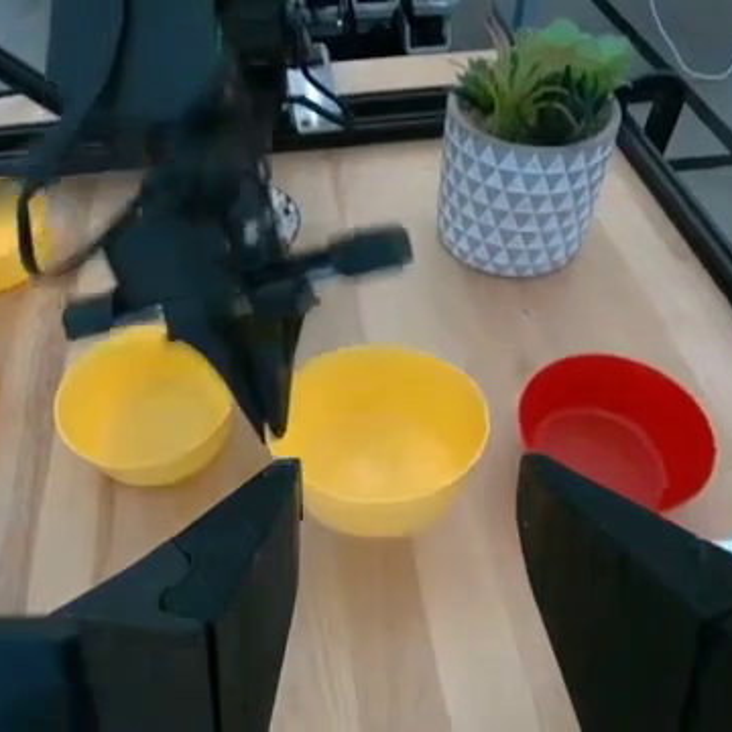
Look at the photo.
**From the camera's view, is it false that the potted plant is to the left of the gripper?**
yes

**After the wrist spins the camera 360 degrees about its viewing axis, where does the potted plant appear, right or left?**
right

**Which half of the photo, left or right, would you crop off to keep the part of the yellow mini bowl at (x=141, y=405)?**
right

